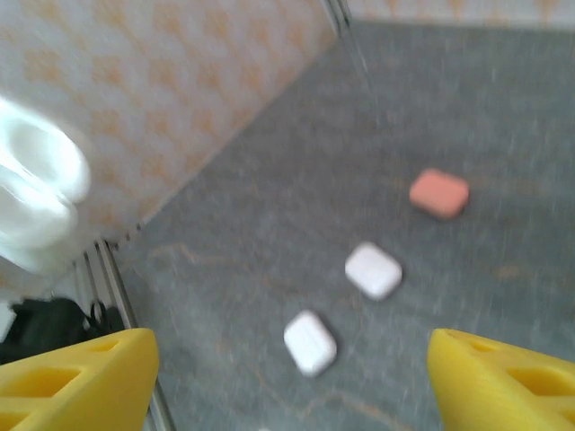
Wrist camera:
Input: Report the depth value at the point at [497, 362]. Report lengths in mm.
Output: Looks like 71 millimeters.
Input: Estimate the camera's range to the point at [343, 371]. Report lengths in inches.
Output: I'd estimate 13.5 inches.
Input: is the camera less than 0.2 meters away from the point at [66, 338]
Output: no
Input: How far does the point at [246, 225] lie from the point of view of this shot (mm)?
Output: 537 millimeters, roughly.
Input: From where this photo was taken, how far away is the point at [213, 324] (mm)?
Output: Around 456 millimeters.
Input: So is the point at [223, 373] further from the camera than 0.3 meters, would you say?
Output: yes
